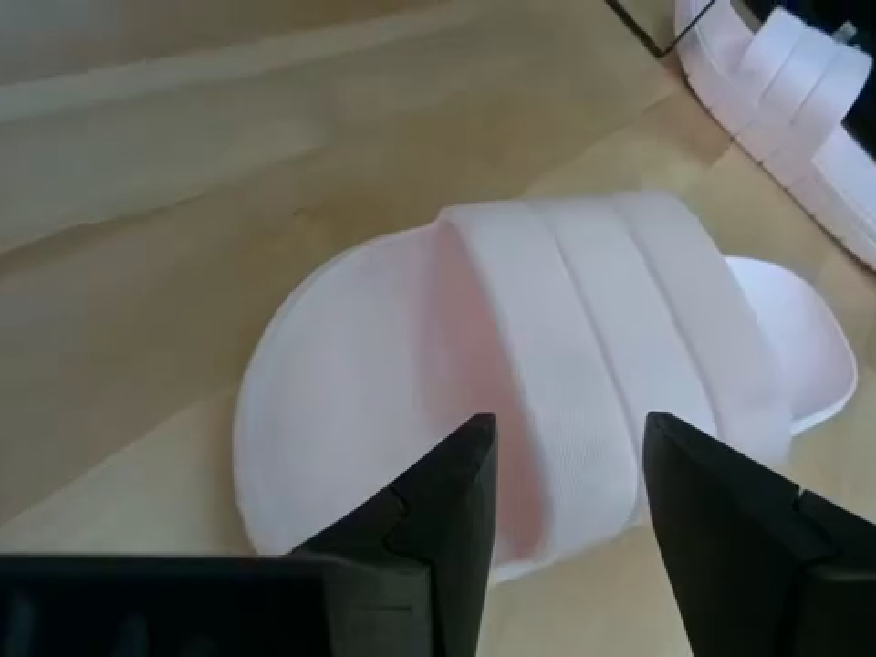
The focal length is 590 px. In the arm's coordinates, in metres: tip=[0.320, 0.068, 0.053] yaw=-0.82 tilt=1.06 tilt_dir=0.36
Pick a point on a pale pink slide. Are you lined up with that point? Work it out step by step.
Pale pink slide: at (778, 79)
Going straight down, the gripper lands at: (415, 515)
Error right in the picture ~ 0.189 m
Error up in the picture ~ 0.276 m
Picture right, in the arm's axes = (cos(yaw), sin(yaw)) = (cos(-0.82), sin(-0.82)) = (0.682, -0.731)
Picture up, in the arm's axes = (-sin(yaw), cos(yaw)) = (0.731, 0.682)
Move = error right * picture right + error up * picture up = 0.189 * (0.682, -0.731) + 0.276 * (0.731, 0.682) = (0.331, 0.050) m
Goal = tip + move = (0.320, 0.068) + (0.331, 0.050) = (0.651, 0.118) m
Length of the move = sqrt(0.331**2 + 0.050**2) = 0.335 m
Lined up (within 0.02 m)? 0.335 >= 0.02, so no
